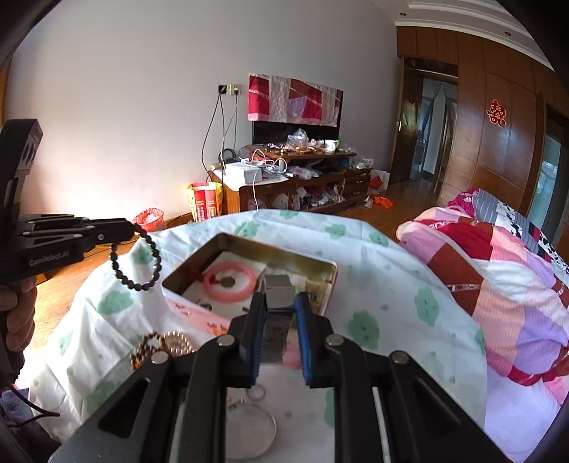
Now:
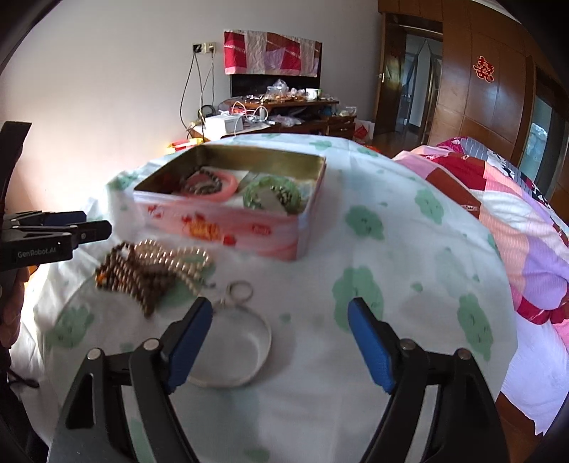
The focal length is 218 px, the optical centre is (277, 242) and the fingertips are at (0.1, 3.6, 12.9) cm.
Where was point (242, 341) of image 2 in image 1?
[256, 429]
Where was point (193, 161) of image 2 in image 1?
[215, 245]
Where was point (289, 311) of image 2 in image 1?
[291, 410]
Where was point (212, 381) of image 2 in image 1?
[232, 455]
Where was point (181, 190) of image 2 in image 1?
[203, 281]
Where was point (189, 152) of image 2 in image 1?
[211, 240]
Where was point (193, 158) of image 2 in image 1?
[215, 243]
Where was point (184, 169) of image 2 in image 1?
[206, 255]
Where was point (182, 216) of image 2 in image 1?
[208, 322]
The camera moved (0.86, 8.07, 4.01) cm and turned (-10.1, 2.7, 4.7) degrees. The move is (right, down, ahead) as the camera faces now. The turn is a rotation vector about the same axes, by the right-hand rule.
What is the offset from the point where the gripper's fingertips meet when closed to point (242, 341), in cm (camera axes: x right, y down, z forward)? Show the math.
Match in image 1: (256, 429)
Lens distortion: too large to triangulate
Estimated depth ≈ 13.6 cm
Right of the camera ≈ -2.4 cm
Down from the camera ≈ 6.7 cm
Offset = (right, down, depth) − fingertips = (-2.4, 6.7, 13.6) − (0.1, 3.6, 12.9) = (-2.5, 3.1, 0.7) cm
Between the fingers? no
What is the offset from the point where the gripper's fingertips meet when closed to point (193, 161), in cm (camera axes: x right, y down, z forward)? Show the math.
Match in image 1: (215, 245)
Lens distortion: too large to triangulate
Estimated depth ≈ 30.1 cm
Right of the camera ≈ -12.9 cm
Down from the camera ≈ -12.4 cm
Offset = (right, down, depth) − fingertips = (-12.9, -12.4, 30.1) − (0.1, 3.6, 12.9) = (-13.0, -16.0, 17.2) cm
Between the fingers? no
